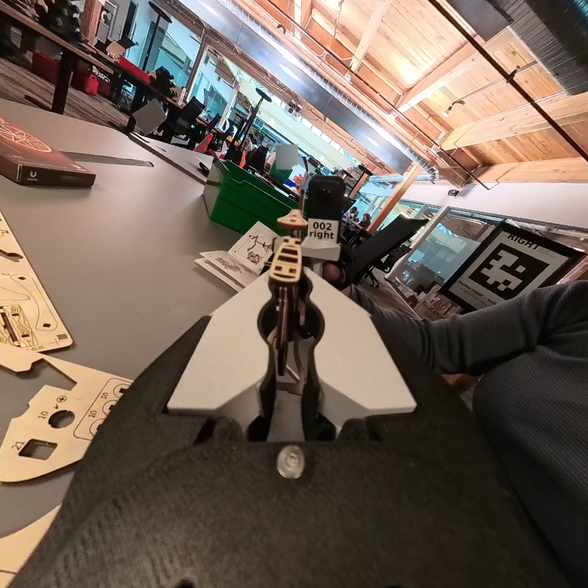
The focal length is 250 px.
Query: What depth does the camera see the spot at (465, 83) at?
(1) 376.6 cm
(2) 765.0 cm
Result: 1
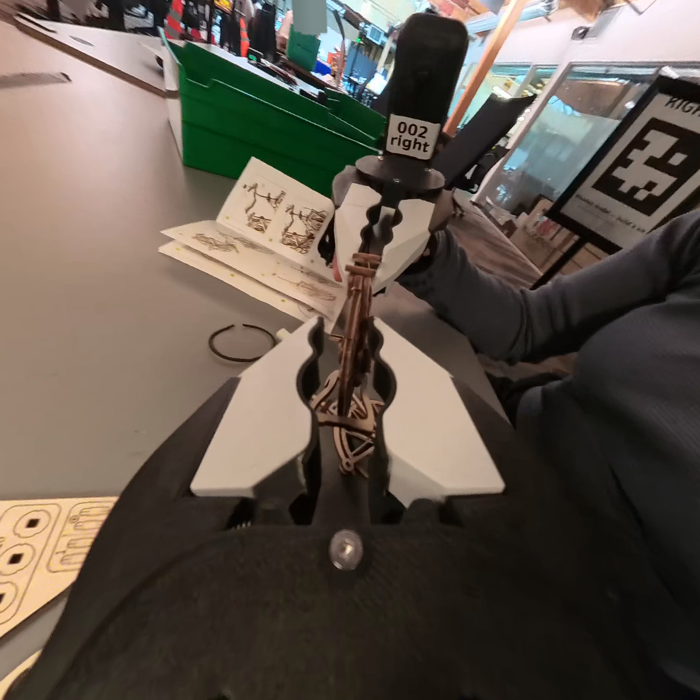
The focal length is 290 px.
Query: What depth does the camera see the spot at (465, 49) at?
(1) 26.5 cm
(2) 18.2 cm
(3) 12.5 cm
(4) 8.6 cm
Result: 2
